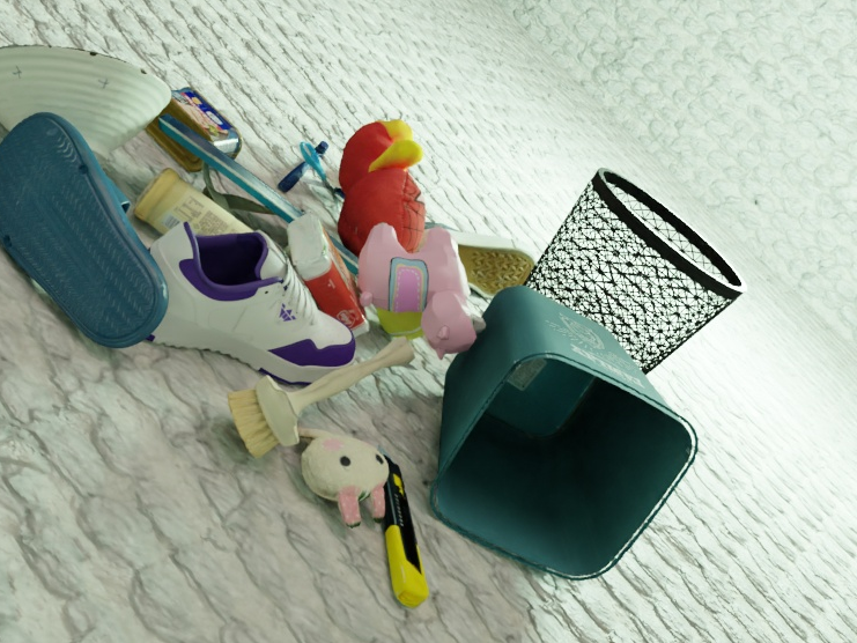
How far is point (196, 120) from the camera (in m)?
1.12
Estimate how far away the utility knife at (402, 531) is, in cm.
89.3
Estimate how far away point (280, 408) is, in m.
0.89
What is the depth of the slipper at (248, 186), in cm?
109.2
